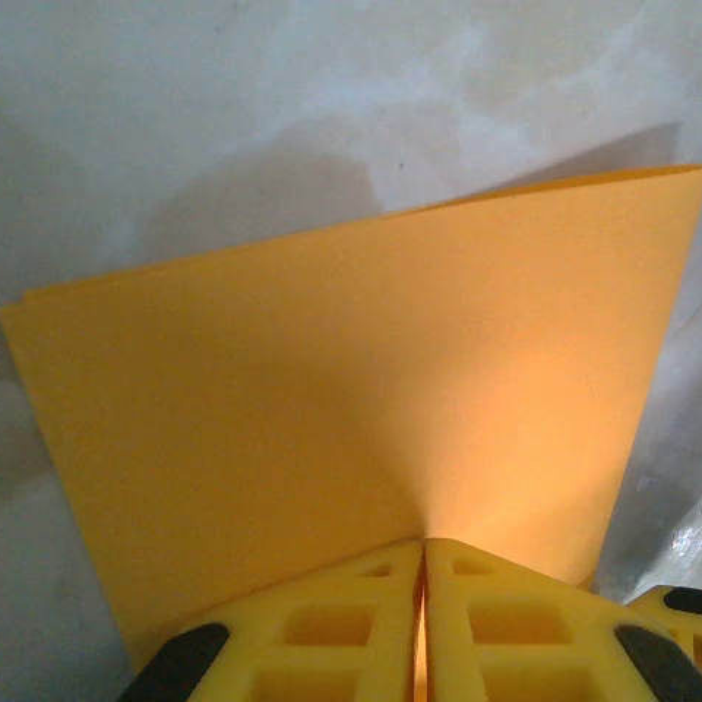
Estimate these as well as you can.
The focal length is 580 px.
To get my fingers lined up with the thin bright orange paper sheet at pixel [266, 410], which way and how far do I move sideways, in meters?
Left: 0.016 m.

Operator here: in the gripper camera, should I jog up or down to aim at the thin bright orange paper sheet at pixel [266, 410]?
Up.

